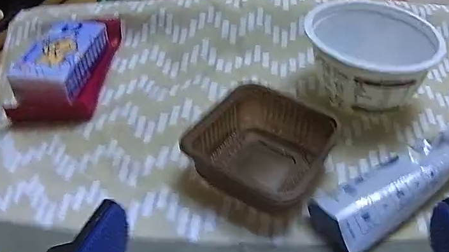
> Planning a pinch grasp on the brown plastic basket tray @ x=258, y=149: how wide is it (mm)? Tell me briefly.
Maybe 70 millimetres.
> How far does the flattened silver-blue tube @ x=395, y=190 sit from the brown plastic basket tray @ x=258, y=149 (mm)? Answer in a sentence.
It's about 78 millimetres.
